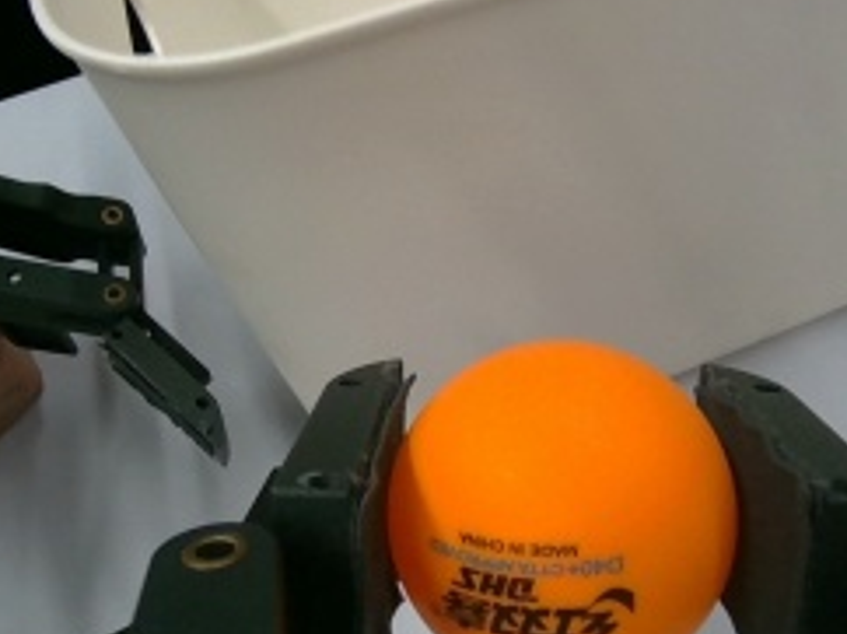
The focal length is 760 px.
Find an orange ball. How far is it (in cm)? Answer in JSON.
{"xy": [561, 513], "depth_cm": 6.5}
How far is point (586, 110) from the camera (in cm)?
13.4
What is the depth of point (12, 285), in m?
0.18
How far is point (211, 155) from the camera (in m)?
0.12
